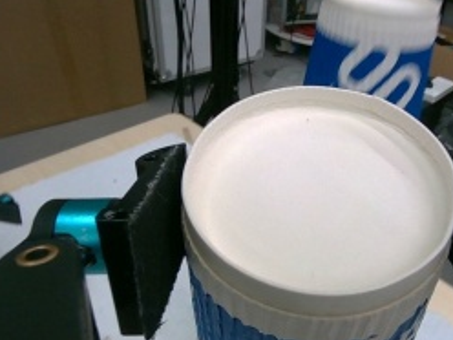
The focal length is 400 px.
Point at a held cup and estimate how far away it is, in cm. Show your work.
Pixel: (316, 249)
Edges: (187, 249), (448, 249)
Size in pixels = 448 - 187 = 261 px
Real size ≈ 5.1 cm
Depth = focal length · real size / size in pixels = 400 · 5.1 / 261 = 7.8 cm
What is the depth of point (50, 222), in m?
0.079
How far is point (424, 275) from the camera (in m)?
0.074
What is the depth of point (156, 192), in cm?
8.1
